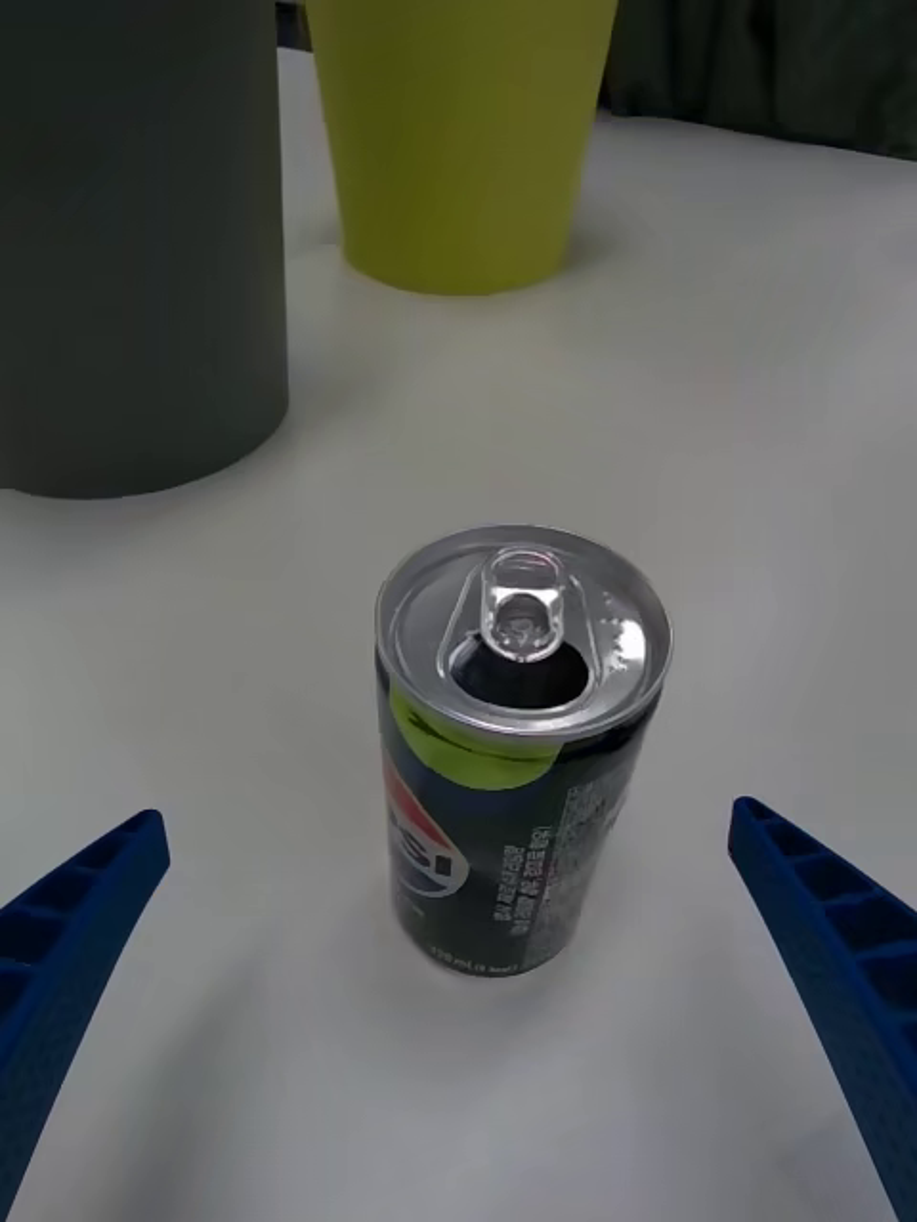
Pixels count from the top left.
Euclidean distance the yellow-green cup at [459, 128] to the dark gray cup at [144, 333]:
0.244 metres
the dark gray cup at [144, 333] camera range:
0.282 metres
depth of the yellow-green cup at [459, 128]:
0.416 metres
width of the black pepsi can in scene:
0.047 metres
